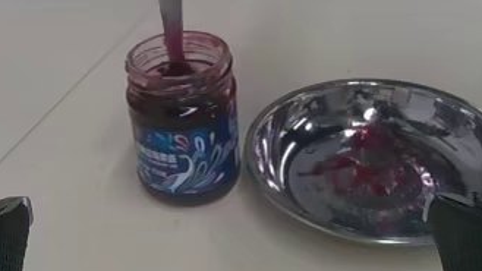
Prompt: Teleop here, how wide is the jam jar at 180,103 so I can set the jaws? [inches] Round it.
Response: 2 in

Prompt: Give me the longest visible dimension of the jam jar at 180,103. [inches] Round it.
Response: 3 in

